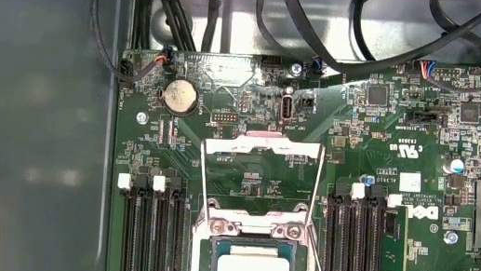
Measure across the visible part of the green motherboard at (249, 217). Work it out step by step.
Physical span ≈ 22.8 cm
Opposite edges: (111, 213), (474, 224)
Span in pixels = √((474 - 111)² + (224 - 213)²) = 363 px
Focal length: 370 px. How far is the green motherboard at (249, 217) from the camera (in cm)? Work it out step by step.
Depth = focal length × physical span / span in pixels = 370 × 22.8 / 363 = 23.2 cm
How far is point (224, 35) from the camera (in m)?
0.250
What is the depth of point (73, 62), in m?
0.179
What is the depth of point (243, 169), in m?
0.232
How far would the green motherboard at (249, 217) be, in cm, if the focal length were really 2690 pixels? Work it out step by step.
Depth = focal length × physical span / span in pixels = 2690 × 22.8 / 363 = 169.0 cm
